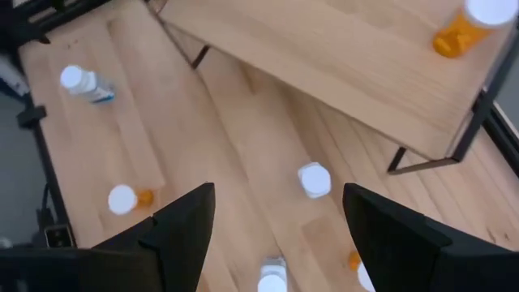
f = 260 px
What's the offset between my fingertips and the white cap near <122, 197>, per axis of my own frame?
Left: 22.0 cm / down: 15.9 cm / forward: 25.5 cm.

